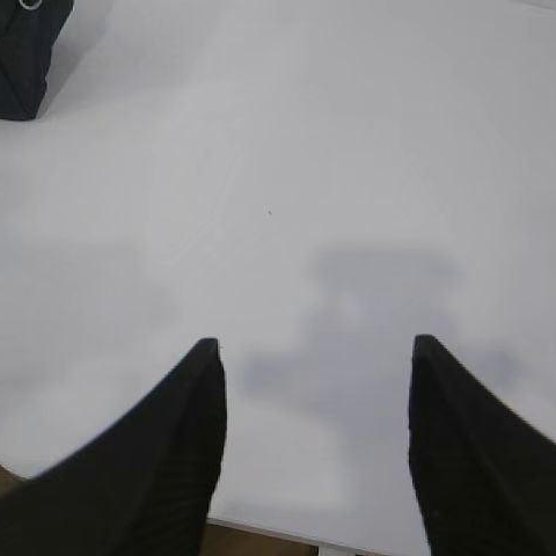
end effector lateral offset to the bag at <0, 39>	20.8 centimeters to the left
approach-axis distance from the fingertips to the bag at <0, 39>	32.1 centimeters
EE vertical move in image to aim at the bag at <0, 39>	up
